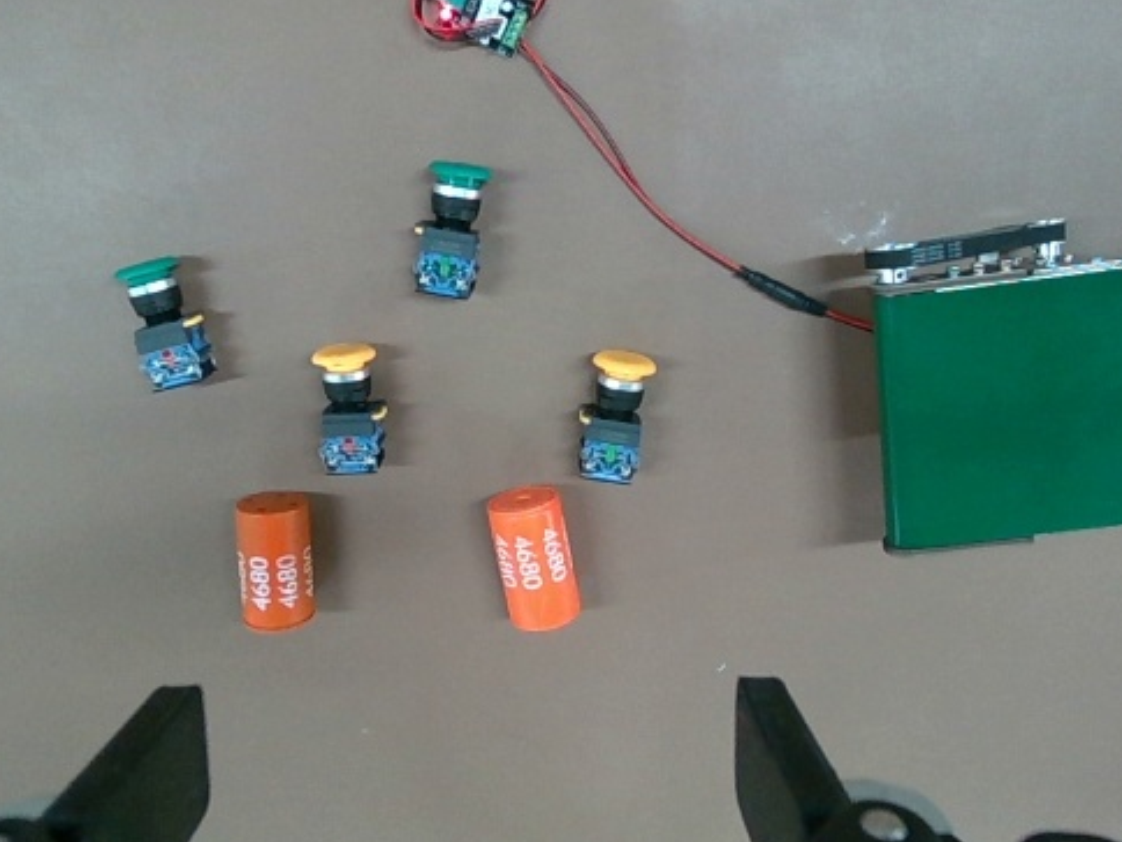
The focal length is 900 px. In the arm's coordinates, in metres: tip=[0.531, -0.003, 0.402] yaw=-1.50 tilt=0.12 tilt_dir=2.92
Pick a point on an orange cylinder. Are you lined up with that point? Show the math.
Orange cylinder: at (529, 527)
Spot straight below the gripper: (539, 330)
Error right in the picture ≈ -0.007 m
Error up in the picture ≈ -0.113 m
Picture right, in the arm's axes = (cos(yaw), sin(yaw)) = (cos(-1.50), sin(-1.50)) = (0.071, -0.997)
Picture up, in the arm's axes = (-sin(yaw), cos(yaw)) = (0.997, 0.071)
Move = error right × picture right + error up × picture up = -0.007 × (0.071, -0.997) + (-0.113) × (0.997, 0.071) = (-0.113, -0.001) m
New position = tip + move = (0.531, -0.003) + (-0.113, -0.001) = (0.418, -0.004) m
Length of the move = √((-0.113)² + (-0.001)²) = 0.113 m
Lined up (within 0.02 m)? 0.113 ≥ 0.02, so no
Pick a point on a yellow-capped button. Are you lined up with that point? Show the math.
Yellow-capped button: at (627, 365)
Spot straight below the gripper: (539, 330)
Error right in the picture ≈ 0.053 m
Error up in the picture ≈ -0.017 m
Picture right, in the arm's axes = (cos(yaw), sin(yaw)) = (cos(-1.50), sin(-1.50)) = (0.071, -0.997)
Picture up, in the arm's axes = (-sin(yaw), cos(yaw)) = (0.997, 0.071)
Move = error right × picture right + error up × picture up = 0.053 × (0.071, -0.997) + (-0.017) × (0.997, 0.071) = (-0.013, -0.054) m
New position = tip + move = (0.531, -0.003) + (-0.013, -0.054) = (0.518, -0.057) m
Length of the move = √((-0.013)² + (-0.054)²) = 0.056 m
Lined up (within 0.02 m)? 0.056 ≥ 0.02, so no
